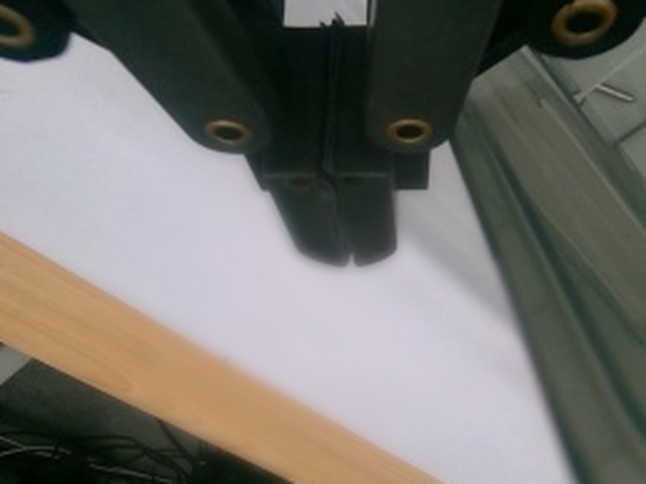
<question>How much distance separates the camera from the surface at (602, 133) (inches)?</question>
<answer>7.3 inches</answer>
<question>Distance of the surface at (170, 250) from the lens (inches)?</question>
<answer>9.5 inches</answer>
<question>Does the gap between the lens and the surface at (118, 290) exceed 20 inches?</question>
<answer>no</answer>
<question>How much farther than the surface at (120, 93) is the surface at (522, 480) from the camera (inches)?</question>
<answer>5.4 inches</answer>
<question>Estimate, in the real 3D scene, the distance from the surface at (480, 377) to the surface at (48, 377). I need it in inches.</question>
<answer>55.4 inches</answer>
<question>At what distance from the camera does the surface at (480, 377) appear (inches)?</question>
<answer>10.8 inches</answer>
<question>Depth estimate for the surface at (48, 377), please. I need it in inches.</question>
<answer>56.4 inches</answer>
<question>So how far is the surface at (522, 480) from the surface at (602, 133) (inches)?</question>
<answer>9.8 inches</answer>
